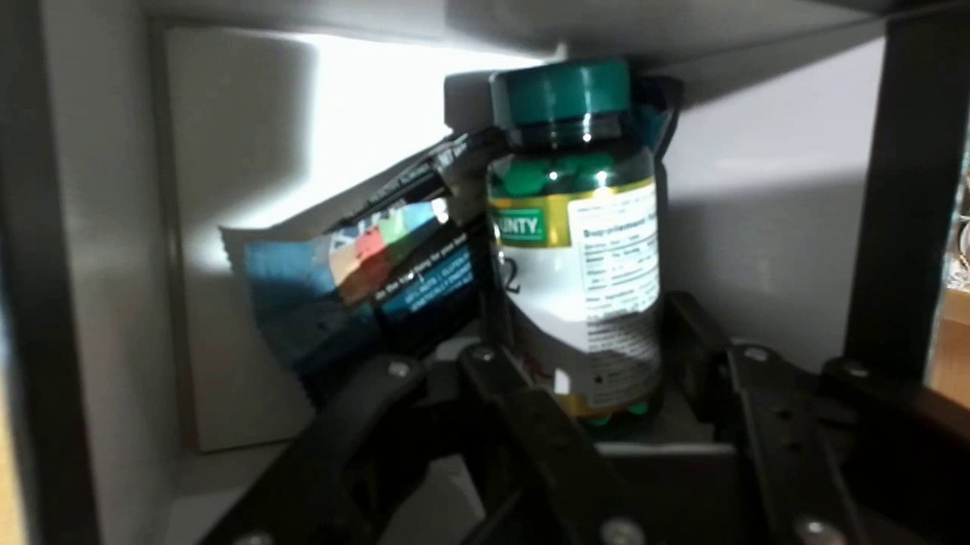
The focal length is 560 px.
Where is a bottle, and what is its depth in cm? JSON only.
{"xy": [571, 180], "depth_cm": 14.0}
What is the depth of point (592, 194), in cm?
14.0
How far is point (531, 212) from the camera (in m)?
0.144
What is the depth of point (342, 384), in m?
0.175
